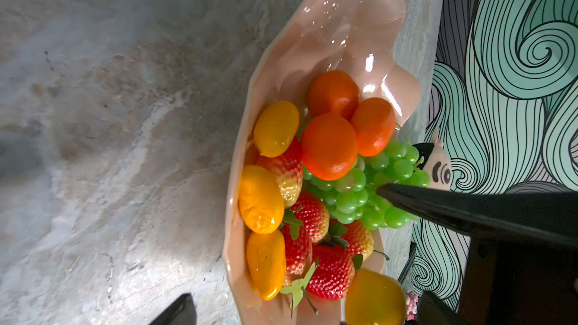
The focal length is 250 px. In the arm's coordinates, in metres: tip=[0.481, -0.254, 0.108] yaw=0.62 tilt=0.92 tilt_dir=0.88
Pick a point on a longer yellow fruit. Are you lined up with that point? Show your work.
Longer yellow fruit: pixel (264, 247)
Where the gripper would land if lowered vertically: (232, 254)
Offset right in the picture ≈ 0.023 m
Offset up in the picture ≈ -0.009 m (measured in the arm's xy plane; from this camera angle, the point appears above the landing spot)
Picture right, in the arm's axes = (cos(yaw), sin(yaw)) = (cos(0.62), sin(0.62)) = (0.814, 0.581)
Picture up, in the arm's axes = (-sin(yaw), cos(yaw)) = (-0.581, 0.814)
Move = offset right × picture right + offset up × picture up = 0.023 × (0.814, 0.581) + (-0.009) × (-0.581, 0.814) = (0.024, 0.006) m
Target = tip + move = (0.481, -0.254) + (0.024, 0.006) = (0.505, -0.248) m
Distance to move = √(0.024² + 0.006²) = 0.025 m
Lined up (within 0.02 m)? 0.025 ≥ 0.02, so no
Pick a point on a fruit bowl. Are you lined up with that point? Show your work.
Fruit bowl: pixel (338, 32)
Where the gripper would land if lowered vertically: (232, 254)
Offset right in the picture ≈ 0.104 m
Offset up in the picture ≈ 0.108 m
Picture right, in the arm's axes = (cos(yaw), sin(yaw)) = (cos(0.62), sin(0.62)) = (0.814, 0.581)
Picture up, in the arm's axes = (-sin(yaw), cos(yaw)) = (-0.581, 0.814)
Move = offset right × picture right + offset up × picture up = 0.104 × (0.814, 0.581) + 0.108 × (-0.581, 0.814) = (0.022, 0.148) m
Target = tip + move = (0.481, -0.254) + (0.022, 0.148) = (0.503, -0.106) m
Distance to move = √(0.022² + 0.148²) = 0.150 m
Lined up (within 0.02 m)? 0.150 ≥ 0.02, so no
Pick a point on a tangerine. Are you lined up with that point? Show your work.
Tangerine: pixel (328, 144)
Where the gripper would land if lowered vertically: (232, 254)
Offset right in the picture ≈ 0.077 m
Offset up in the picture ≈ 0.039 m
Picture right, in the arm's axes = (cos(yaw), sin(yaw)) = (cos(0.62), sin(0.62)) = (0.814, 0.581)
Picture up, in the arm's axes = (-sin(yaw), cos(yaw)) = (-0.581, 0.814)
Move = offset right × picture right + offset up × picture up = 0.077 × (0.814, 0.581) + 0.039 × (-0.581, 0.814) = (0.040, 0.076) m
Target = tip + move = (0.481, -0.254) + (0.040, 0.076) = (0.521, -0.178) m
Distance to move = √(0.040² + 0.076²) = 0.086 m
Lined up (within 0.02 m)? 0.086 ≥ 0.02, so no
